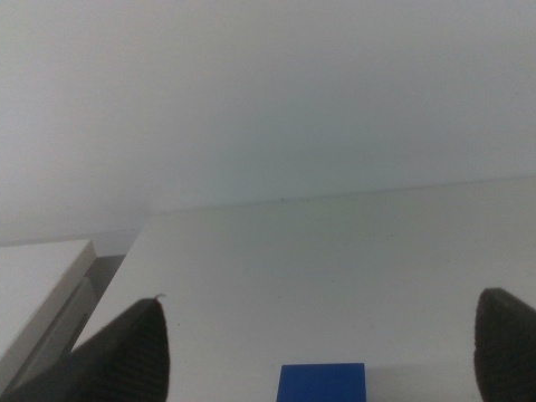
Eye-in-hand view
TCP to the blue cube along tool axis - 0.134 m
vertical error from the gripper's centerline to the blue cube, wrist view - Down: 0.130 m
